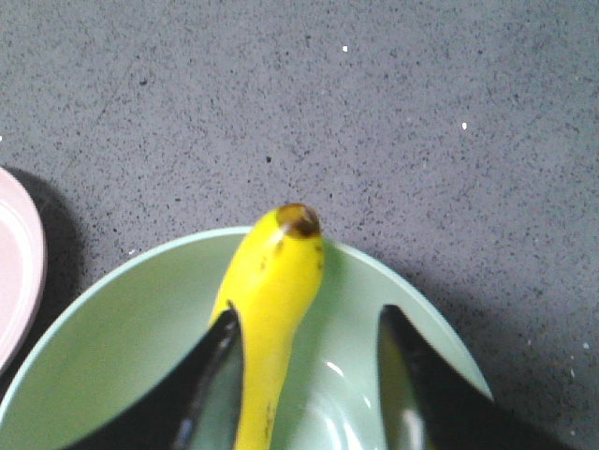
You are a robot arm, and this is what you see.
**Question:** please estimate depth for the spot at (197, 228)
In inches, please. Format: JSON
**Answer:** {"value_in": 12.4}

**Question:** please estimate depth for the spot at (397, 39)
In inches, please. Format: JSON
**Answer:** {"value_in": 14.7}

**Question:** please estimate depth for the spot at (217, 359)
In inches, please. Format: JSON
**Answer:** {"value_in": 3.7}

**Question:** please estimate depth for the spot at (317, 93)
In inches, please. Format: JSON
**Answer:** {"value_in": 14.0}

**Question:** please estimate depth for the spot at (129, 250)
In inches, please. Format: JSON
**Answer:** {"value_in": 12.2}

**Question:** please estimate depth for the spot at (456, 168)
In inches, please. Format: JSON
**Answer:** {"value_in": 12.6}

